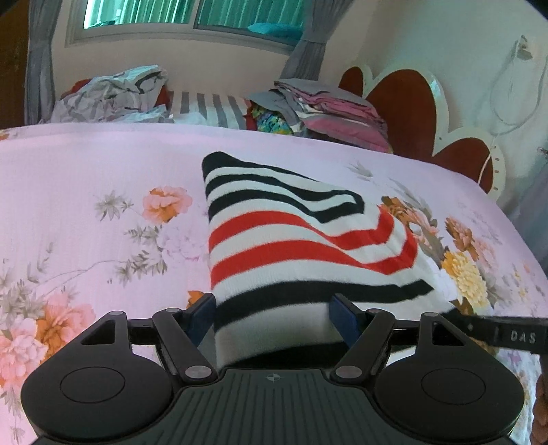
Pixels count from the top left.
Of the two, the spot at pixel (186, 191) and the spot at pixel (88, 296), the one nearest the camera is the spot at pixel (88, 296).
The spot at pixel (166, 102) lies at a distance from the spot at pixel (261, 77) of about 28.6 inches.
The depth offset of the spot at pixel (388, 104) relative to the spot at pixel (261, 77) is -12.3 inches.
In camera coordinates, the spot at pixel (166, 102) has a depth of 44.0 inches.
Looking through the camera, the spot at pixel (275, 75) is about 60.3 inches away.
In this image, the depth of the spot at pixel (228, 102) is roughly 54.9 inches.
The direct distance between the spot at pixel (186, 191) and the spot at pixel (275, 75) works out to 64.4 inches.
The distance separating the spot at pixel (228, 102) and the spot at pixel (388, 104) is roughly 37.2 inches.
